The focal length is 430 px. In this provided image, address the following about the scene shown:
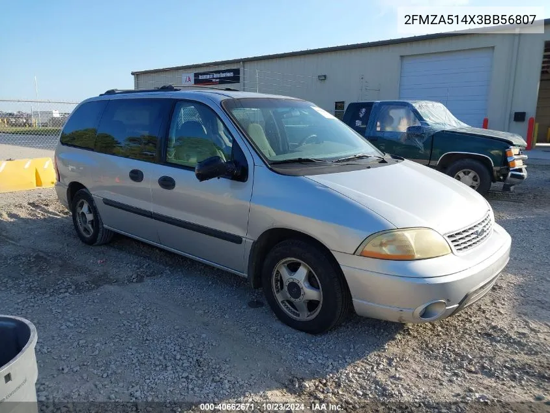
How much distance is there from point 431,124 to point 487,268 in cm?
613

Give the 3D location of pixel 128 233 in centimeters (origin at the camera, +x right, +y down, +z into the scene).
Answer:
(-160, 29, 471)

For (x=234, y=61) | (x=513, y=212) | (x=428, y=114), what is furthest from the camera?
(x=234, y=61)

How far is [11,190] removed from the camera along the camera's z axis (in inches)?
334

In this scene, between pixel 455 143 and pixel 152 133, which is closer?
pixel 152 133

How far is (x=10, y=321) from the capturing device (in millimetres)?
1959

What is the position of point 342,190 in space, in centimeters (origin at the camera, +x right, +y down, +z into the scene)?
(48, -12, 306)

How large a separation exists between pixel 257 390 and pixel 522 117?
17.4m

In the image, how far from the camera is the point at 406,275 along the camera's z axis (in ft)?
8.93

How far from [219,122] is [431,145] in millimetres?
5838

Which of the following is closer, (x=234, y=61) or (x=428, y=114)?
(x=428, y=114)

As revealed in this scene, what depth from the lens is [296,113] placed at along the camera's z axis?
4231mm

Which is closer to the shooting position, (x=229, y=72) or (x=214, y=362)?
(x=214, y=362)

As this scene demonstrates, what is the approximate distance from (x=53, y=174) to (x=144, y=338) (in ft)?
24.1

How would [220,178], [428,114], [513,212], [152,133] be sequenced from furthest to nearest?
1. [428,114]
2. [513,212]
3. [152,133]
4. [220,178]

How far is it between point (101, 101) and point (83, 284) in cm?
219

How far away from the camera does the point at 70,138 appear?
539 centimetres

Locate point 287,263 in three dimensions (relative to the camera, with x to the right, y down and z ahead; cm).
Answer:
(9, 43, 326)

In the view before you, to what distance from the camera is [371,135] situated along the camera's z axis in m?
8.99

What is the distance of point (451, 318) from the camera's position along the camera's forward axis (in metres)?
3.52

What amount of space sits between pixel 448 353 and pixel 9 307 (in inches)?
141

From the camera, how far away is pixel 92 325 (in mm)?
3409

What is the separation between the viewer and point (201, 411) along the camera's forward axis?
248cm
